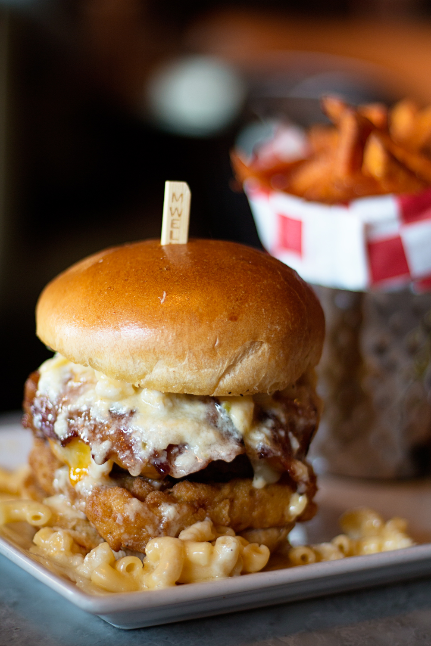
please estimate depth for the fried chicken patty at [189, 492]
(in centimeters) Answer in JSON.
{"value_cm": 40.7}

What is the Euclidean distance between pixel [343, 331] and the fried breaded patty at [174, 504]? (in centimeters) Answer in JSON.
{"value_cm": 17.2}

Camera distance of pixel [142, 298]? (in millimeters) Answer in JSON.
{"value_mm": 396}

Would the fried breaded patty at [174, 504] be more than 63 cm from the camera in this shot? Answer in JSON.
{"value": false}

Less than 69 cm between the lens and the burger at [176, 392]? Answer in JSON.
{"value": true}

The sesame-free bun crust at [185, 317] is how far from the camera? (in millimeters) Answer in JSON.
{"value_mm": 390}

